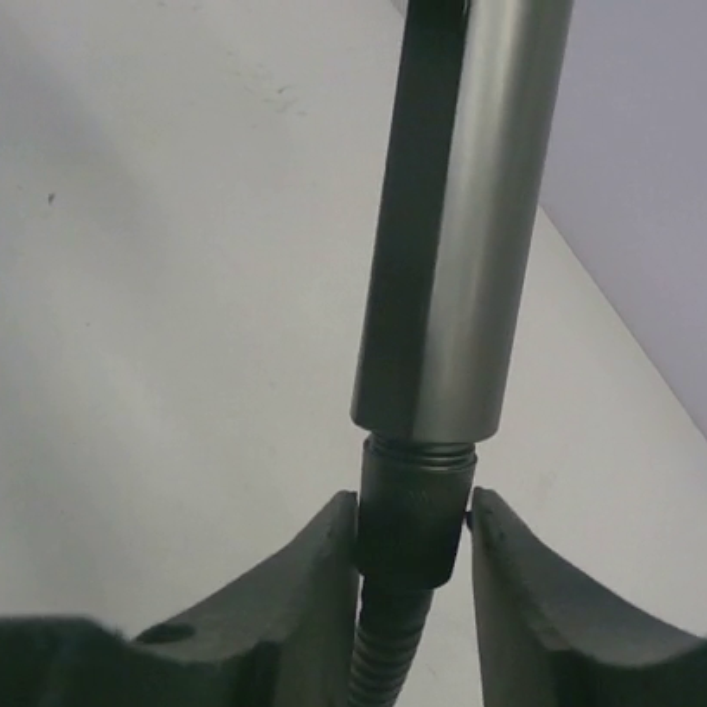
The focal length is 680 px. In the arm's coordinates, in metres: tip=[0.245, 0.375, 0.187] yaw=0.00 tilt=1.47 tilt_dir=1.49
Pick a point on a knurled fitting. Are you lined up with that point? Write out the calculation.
Knurled fitting: at (415, 509)
Spot straight below the gripper: (415, 503)
Error right in the image: about -0.011 m
Error up in the image: about -0.010 m
Image right, in the arm's axes = (cos(yaw), sin(yaw)) = (cos(0.00), sin(0.00)) = (1.000, 0.000)
Image up, in the arm's axes = (-sin(yaw), cos(yaw)) = (0.000, 1.000)
Move = error right * image right + error up * image up = -0.011 * (1.000, 0.000) + (-0.010) * (0.000, 1.000) = (-0.011, -0.010) m
Goal = tip + move = (0.245, 0.375) + (-0.011, -0.010) = (0.234, 0.365) m
Length of the move = sqrt((-0.011)^2 + (-0.010)^2) = 0.015 m
Lined up (within 0.02 m)? 0.015 < 0.02, so yes
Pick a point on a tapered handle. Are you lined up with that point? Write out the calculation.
Tapered handle: at (464, 208)
Spot straight below the gripper: (415, 503)
Error right in the image: about -0.028 m, after correcting for the viewing angle (in raw pixels, the point is right of the landing spot)
Error up in the image: about 0.031 m
Image right, in the arm's axes = (cos(yaw), sin(yaw)) = (cos(0.00), sin(0.00)) = (1.000, 0.000)
Image up, in the arm's axes = (-sin(yaw), cos(yaw)) = (0.000, 1.000)
Move = error right * image right + error up * image up = -0.028 * (1.000, 0.000) + 0.031 * (0.000, 1.000) = (-0.028, 0.031) m
Goal = tip + move = (0.245, 0.375) + (-0.028, 0.031) = (0.217, 0.406) m
Length of the move = sqrt((-0.028)^2 + 0.031^2) = 0.042 m
Lined up (within 0.02 m)? 0.042 >= 0.02, so no
